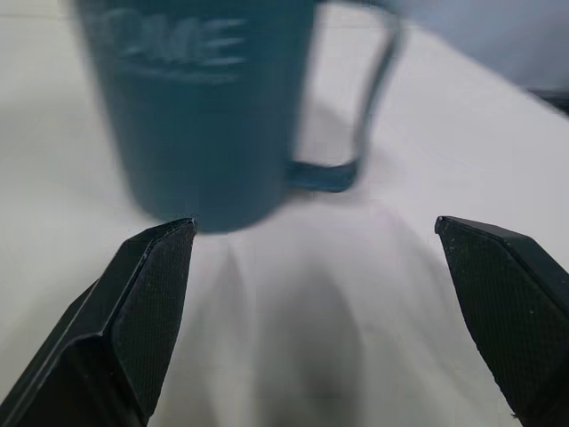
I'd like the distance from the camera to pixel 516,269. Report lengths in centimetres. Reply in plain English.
The depth is 6.9 cm.
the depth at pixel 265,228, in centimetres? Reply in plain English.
About 14.7 cm from the camera.
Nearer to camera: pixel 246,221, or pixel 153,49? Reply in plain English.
That would be pixel 153,49.
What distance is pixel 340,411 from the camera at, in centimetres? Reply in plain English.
I'd say 10.1 cm.
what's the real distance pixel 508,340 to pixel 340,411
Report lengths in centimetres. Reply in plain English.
About 5.3 cm apart.
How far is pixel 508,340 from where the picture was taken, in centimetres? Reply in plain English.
Pixel 508,340 sits about 7.0 cm away.
